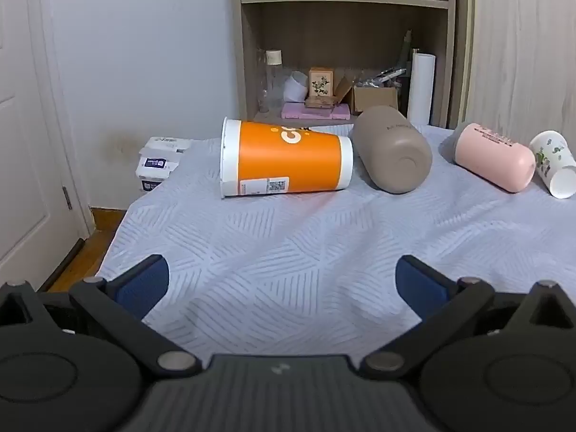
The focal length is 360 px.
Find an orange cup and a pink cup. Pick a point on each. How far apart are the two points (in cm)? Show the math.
Orange cup: pixel (264, 159), depth ≈ 34.8 cm
Pink cup: pixel (489, 155), depth ≈ 38.0 cm
Difference in the image plane ≈ 27.2 cm
Depth difference = 38.0 - 34.8 = 3.2 cm
Distance = sqrt(difference in the image plane^2 + depth difference^2) = sqrt(27.2^2 + 3.2^2) = 27.4 cm
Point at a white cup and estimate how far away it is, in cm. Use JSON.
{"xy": [558, 168], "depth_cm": 34.3}
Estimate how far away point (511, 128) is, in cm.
67.9
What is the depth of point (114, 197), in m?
1.432
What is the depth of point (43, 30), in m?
1.054
